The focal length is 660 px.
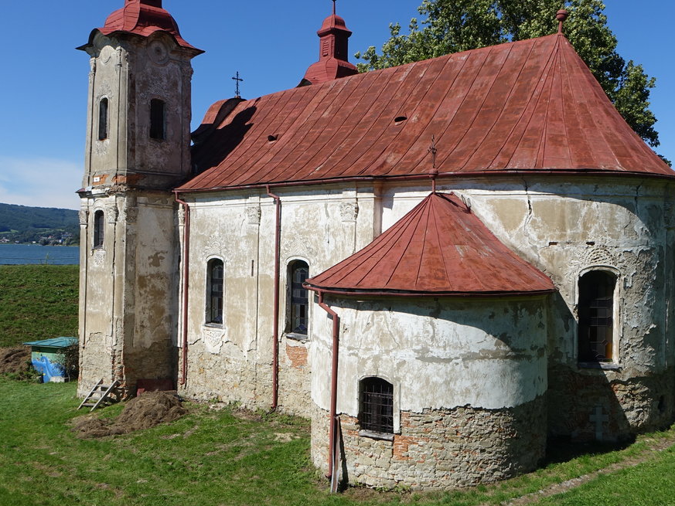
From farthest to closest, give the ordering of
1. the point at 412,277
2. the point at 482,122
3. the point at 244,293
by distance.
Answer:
the point at 244,293 > the point at 482,122 > the point at 412,277

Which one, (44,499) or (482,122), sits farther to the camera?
(482,122)

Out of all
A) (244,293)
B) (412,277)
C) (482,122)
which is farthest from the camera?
(244,293)

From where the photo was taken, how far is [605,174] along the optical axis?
43.9 ft

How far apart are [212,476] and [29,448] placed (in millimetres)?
5312

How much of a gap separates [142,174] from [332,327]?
10.00 meters

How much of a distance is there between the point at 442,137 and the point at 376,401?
276 inches

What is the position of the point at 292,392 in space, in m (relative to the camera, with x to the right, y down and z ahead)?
(-1.16, 3.62, 17.41)

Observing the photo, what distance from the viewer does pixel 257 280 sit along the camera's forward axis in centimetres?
1828

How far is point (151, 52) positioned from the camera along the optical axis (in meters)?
20.3

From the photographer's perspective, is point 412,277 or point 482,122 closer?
point 412,277

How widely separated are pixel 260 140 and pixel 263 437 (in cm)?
953

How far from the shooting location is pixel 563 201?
13773 mm

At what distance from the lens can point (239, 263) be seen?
1886cm

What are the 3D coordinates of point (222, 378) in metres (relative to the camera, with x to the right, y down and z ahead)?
(-3.30, 3.61, 19.25)

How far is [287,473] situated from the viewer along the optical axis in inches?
531

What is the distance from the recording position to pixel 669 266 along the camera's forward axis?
1453cm

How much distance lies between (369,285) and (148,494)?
5766 mm

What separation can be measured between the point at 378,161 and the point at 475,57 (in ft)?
15.0

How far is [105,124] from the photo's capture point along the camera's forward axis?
20842 millimetres

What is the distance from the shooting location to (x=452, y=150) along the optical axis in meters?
15.5

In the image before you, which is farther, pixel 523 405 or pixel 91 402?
pixel 91 402

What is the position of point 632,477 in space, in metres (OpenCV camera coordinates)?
(5.23, 3.98, 11.65)
